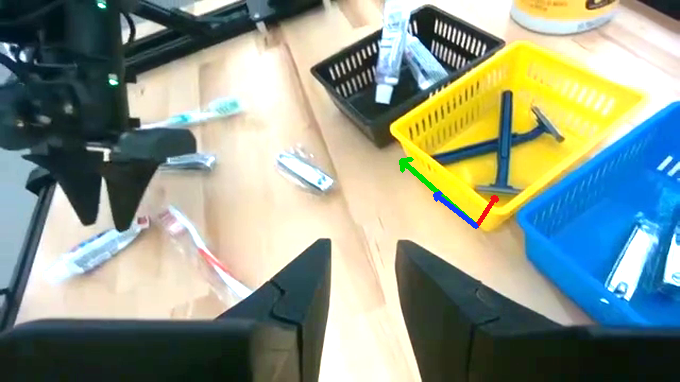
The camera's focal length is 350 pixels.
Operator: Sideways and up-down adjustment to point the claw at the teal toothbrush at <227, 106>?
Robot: left: 5.8 in, up: 0.3 in
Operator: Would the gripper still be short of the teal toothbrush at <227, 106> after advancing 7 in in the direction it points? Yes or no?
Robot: yes
